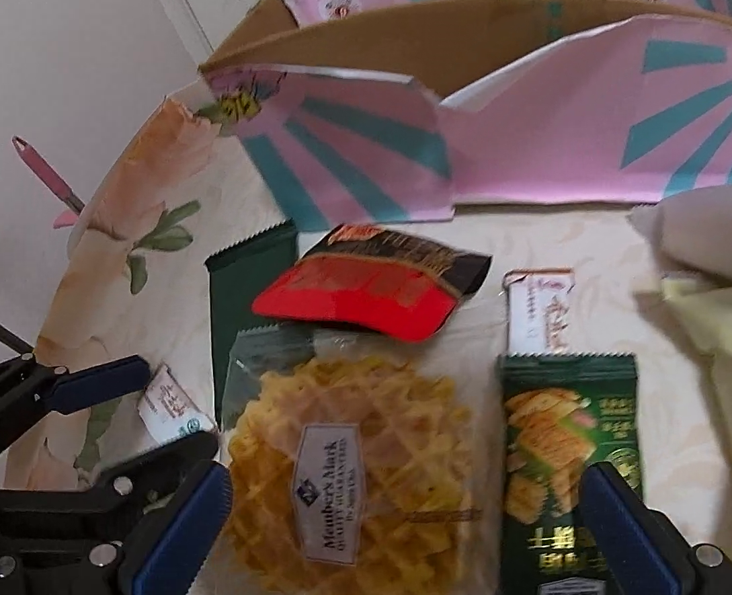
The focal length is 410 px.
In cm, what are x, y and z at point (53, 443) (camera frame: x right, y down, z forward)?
(-19.7, 8.0, 18.9)

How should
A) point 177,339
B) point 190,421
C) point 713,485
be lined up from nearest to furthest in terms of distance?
point 713,485, point 190,421, point 177,339

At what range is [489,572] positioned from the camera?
10.2 centimetres

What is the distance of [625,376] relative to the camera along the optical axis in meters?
0.122

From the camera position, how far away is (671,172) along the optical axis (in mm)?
145

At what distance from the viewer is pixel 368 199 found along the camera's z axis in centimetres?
18.7

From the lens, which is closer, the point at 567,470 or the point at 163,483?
the point at 567,470

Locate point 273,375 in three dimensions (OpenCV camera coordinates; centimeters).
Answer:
(-3.4, 2.7, 14.5)

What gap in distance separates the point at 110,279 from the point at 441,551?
0.891 feet

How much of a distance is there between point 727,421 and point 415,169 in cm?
15.9

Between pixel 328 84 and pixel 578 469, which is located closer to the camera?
pixel 578 469

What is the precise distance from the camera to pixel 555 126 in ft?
0.452

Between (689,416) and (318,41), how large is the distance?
0.608 feet

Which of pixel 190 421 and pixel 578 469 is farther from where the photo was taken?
pixel 190 421

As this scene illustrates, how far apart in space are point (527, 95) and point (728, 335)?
0.108 m

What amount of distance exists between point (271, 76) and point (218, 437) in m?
0.144

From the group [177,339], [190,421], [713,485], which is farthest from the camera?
[177,339]

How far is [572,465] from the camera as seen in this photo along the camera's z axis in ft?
0.354

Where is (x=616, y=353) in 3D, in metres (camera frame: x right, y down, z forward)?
(0.091, 0.018, 0.129)

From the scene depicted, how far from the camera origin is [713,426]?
0.104 m

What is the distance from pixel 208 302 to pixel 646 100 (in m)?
0.223

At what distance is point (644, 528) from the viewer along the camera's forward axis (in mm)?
62

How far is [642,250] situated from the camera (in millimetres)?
152
